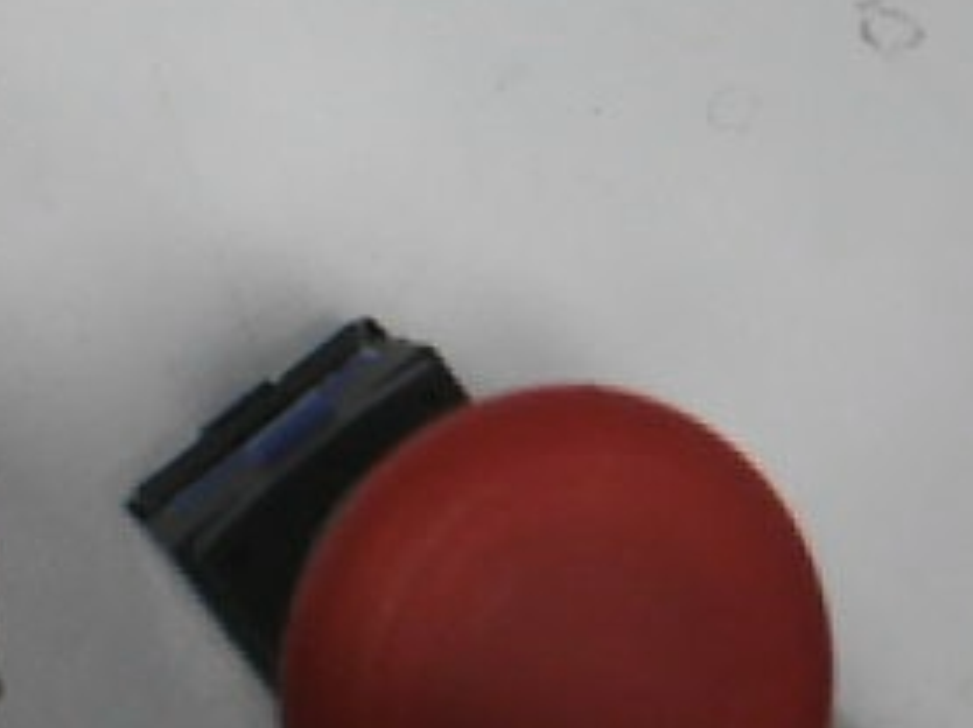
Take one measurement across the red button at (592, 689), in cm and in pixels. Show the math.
Real size ≈ 3.8 cm
Edges: (281, 689), (827, 689)
Size in the image = 827 − 281 = 546 px
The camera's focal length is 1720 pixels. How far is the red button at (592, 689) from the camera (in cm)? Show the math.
Distance from the camera = focal length × real size / size in the image = 1720 × 3.8 / 546 = 12.0 cm
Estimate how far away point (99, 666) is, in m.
0.178
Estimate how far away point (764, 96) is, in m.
0.207
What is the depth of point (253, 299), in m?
0.185
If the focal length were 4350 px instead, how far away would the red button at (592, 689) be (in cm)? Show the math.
Distance from the camera = focal length × real size / size in the image = 4350 × 3.8 / 546 = 30.3 cm
